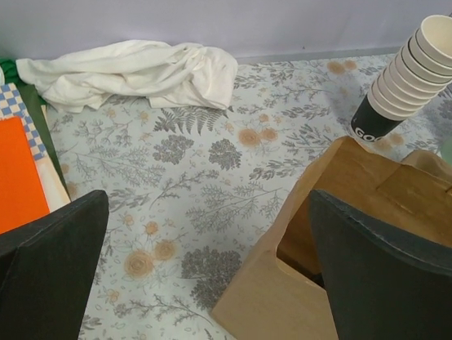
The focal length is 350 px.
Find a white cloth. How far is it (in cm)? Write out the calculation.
Position in the image: (180, 74)
Opposite edges: (21, 78), (236, 73)
Size in pixels = √((236 - 21)² + (78 - 73)²) = 215 px
Physical size ≈ 38.6 cm
Depth = focal length · physical size / size in pixels = 350 · 38.6 / 215 = 62.8 cm
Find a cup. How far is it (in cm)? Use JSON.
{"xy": [449, 42], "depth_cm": 50.5}
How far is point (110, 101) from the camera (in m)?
0.640
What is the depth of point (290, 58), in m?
0.773
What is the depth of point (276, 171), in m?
0.613
